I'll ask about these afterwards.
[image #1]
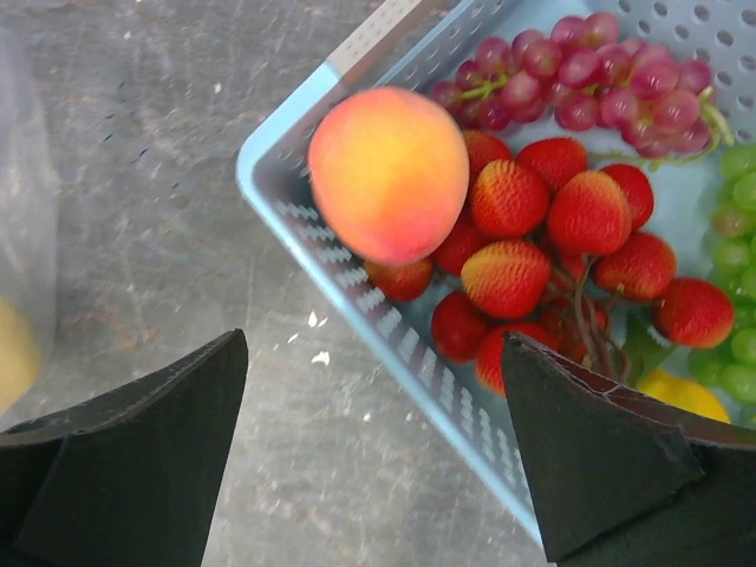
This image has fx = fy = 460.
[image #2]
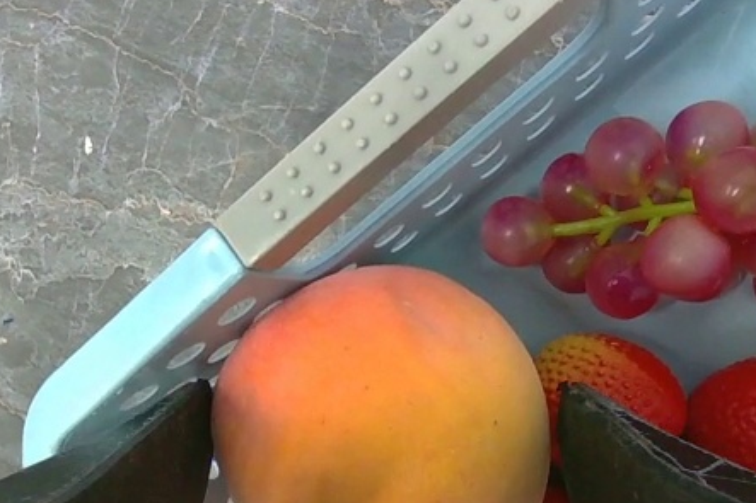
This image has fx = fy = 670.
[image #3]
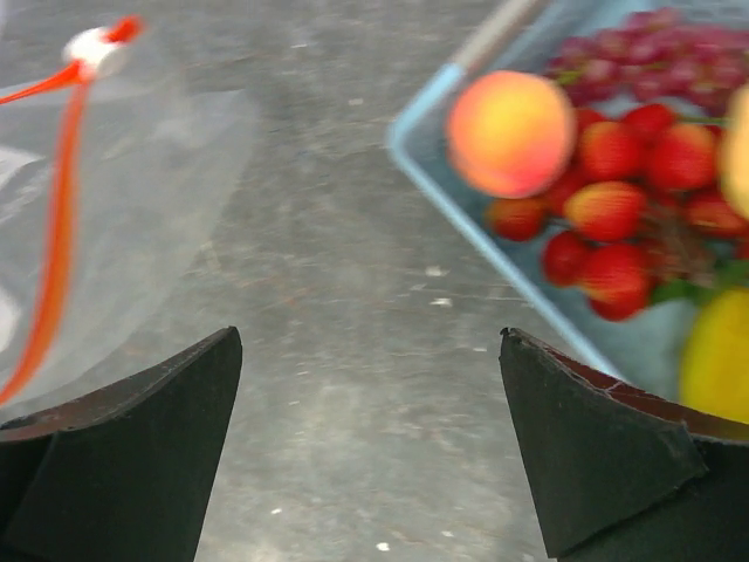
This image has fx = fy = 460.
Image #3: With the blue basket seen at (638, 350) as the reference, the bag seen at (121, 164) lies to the left in the picture.
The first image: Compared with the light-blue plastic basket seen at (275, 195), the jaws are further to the right in the image.
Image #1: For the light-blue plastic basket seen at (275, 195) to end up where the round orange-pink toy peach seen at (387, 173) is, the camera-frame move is 5.3 centimetres right, 0.4 centimetres up and 2.9 centimetres back.
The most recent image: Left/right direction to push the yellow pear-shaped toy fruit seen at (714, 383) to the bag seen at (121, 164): left.
